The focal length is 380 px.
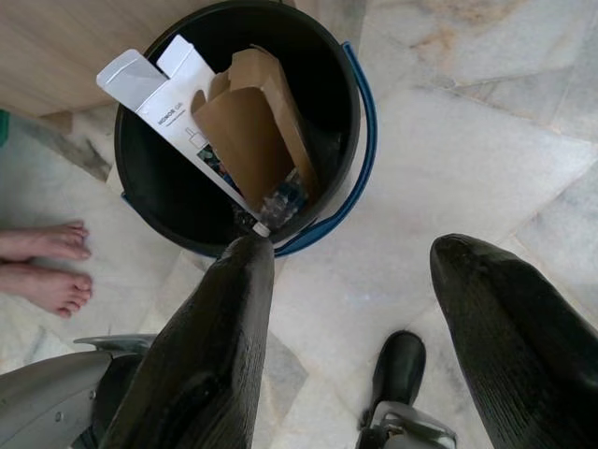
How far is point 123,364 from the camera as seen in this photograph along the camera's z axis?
1.104 ft

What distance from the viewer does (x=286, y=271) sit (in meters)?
0.681

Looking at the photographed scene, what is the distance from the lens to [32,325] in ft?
2.689

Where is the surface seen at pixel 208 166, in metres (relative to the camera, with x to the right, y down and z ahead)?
(-0.126, -0.075, 0.549)

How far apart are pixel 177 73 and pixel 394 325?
1.643 feet

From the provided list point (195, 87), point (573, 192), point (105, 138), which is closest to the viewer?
point (195, 87)

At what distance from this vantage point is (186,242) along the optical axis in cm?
40.6

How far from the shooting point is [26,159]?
894 mm

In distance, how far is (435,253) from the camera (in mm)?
100

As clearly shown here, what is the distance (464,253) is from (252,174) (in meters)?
0.521

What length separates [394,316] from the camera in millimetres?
632

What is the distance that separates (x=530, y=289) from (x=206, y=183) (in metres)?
0.554

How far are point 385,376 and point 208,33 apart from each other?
55.4 cm

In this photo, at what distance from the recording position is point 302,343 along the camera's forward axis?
669mm

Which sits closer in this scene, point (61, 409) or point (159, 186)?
point (61, 409)

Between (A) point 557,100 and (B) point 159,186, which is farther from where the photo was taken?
(A) point 557,100

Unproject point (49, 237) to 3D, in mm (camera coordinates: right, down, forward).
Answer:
(-513, 40, 785)

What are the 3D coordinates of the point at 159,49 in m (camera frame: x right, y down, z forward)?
(-0.162, -0.200, 0.450)

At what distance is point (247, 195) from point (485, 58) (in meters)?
0.457

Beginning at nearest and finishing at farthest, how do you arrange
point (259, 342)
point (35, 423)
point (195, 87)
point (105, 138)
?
point (259, 342) < point (35, 423) < point (195, 87) < point (105, 138)

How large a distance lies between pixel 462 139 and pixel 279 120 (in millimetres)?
360

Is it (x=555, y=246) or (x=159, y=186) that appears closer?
(x=159, y=186)

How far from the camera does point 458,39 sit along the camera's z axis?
637 millimetres
